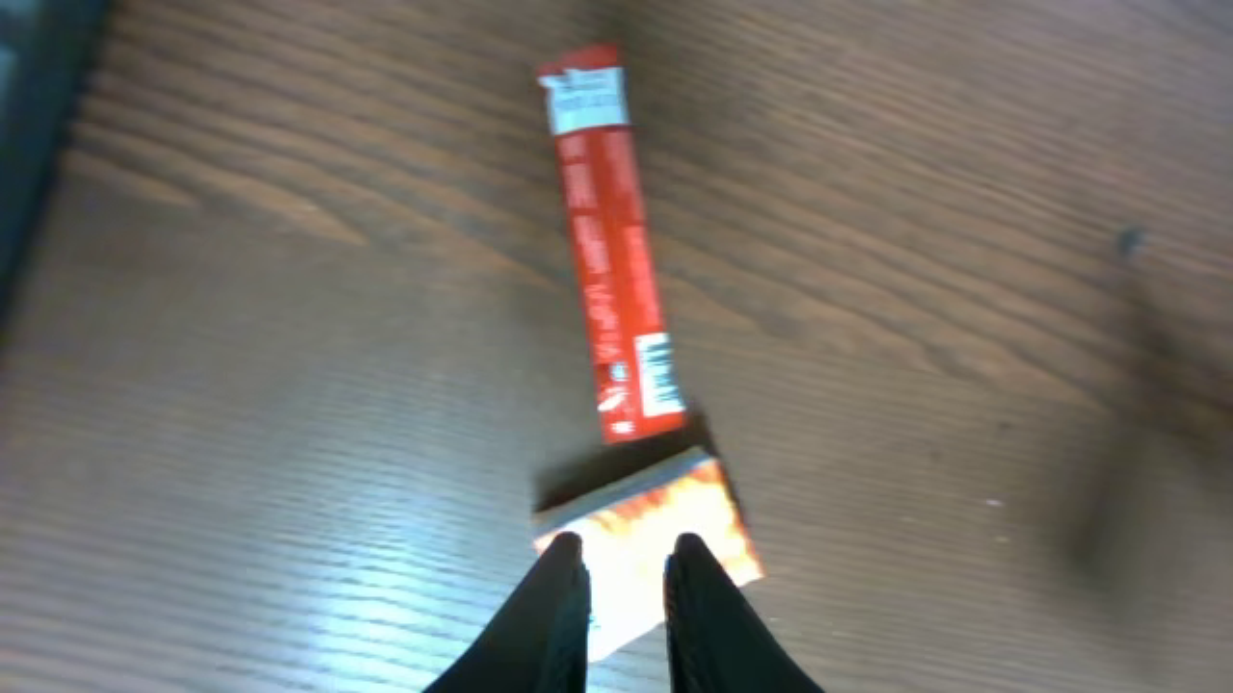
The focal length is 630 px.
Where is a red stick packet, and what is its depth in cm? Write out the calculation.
Pixel: (640, 403)
Endpoints: (577, 53), (646, 436)
Apparent size = √((646 − 577)² + (436 − 53)²) = 389 px
Real size ≈ 15.6 cm
Distance from the camera = focal length × real size ÷ apparent size = 630 × 15.6 ÷ 389 = 25.3 cm
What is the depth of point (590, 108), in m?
0.245
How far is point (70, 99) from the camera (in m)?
0.220
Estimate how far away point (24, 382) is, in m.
0.218
